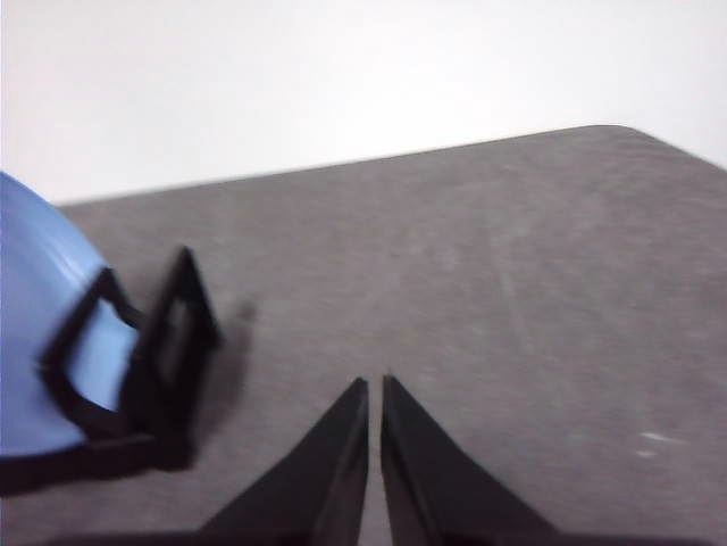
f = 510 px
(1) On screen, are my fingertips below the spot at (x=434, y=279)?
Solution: yes
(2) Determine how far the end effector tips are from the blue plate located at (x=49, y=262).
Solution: 30.8cm
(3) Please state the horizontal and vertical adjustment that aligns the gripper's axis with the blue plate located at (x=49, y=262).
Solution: left 21.5cm, down 4.6cm
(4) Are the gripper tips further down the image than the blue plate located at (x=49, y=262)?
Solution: yes
